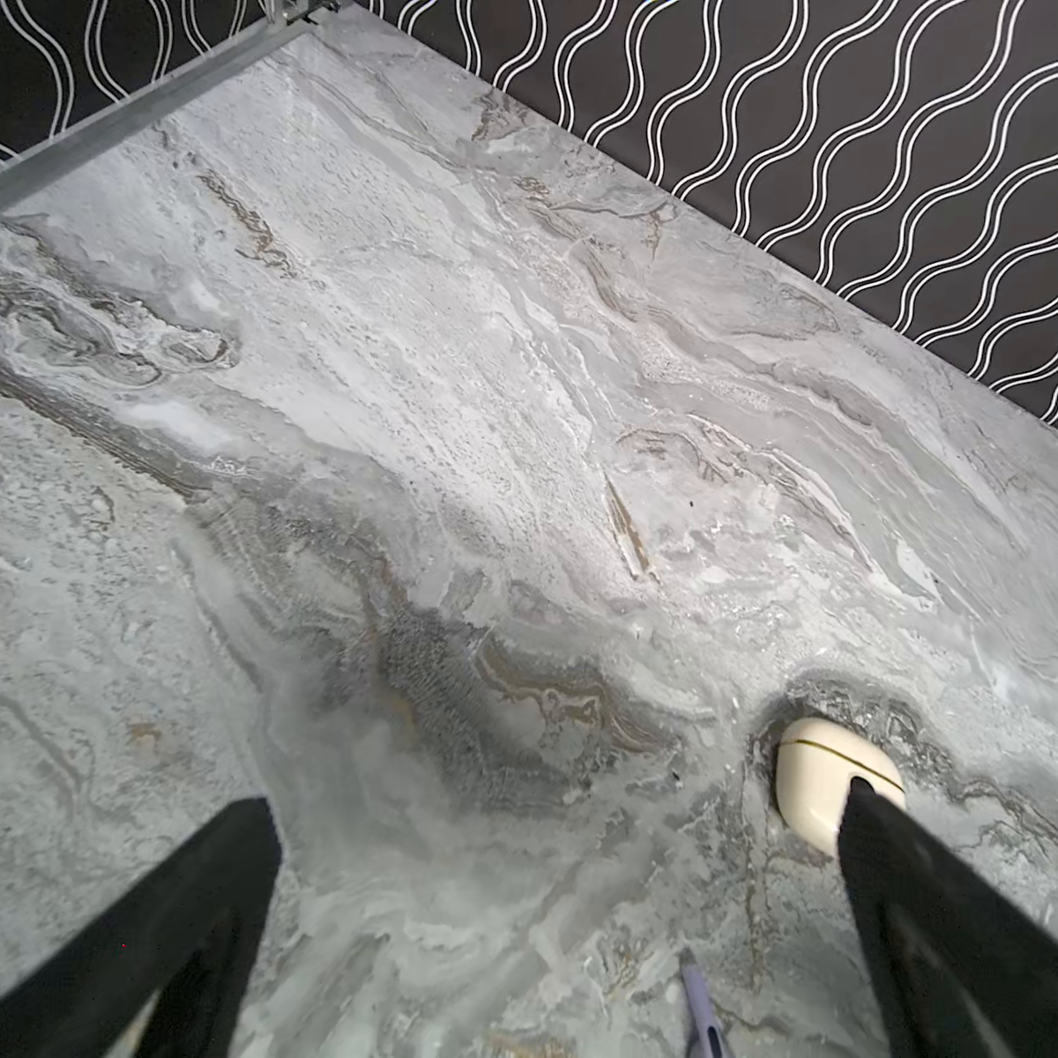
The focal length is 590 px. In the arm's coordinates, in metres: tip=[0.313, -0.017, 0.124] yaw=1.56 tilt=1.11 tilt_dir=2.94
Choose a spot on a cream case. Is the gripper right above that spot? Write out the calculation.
Cream case: at (821, 778)
Where the gripper would land: (424, 887)
Gap right in the picture ≈ 0.144 m
Gap up in the picture ≈ 0.033 m
Picture right, in the arm's axes = (cos(yaw), sin(yaw)) = (cos(1.56), sin(1.56)) = (0.011, 1.000)
Picture up, in the arm's axes = (-sin(yaw), cos(yaw)) = (-1.000, 0.011)
Move = gap right × picture right + gap up × picture up = 0.144 × (0.011, 1.000) + 0.033 × (-1.000, 0.011) = (-0.031, 0.144) m
New position = tip + move = (0.313, -0.017) + (-0.031, 0.144) = (0.282, 0.127) m
Distance to move = √((-0.031)² + 0.144²) = 0.147 m
Lined up (within 0.02 m)? 0.147 ≥ 0.02, so no
